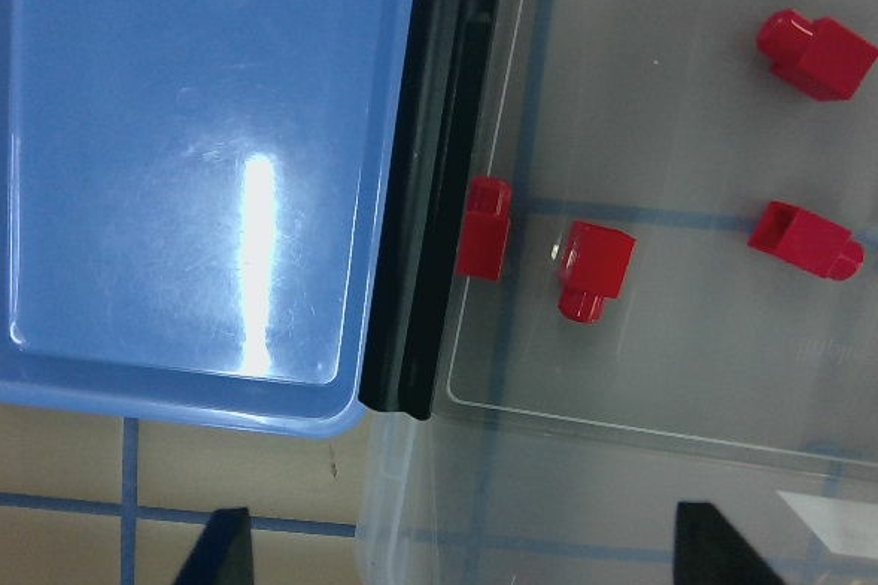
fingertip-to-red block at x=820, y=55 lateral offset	217 millimetres right
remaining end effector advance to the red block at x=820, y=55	236 millimetres
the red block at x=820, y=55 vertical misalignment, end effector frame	152 millimetres up
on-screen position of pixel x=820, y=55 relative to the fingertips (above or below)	above
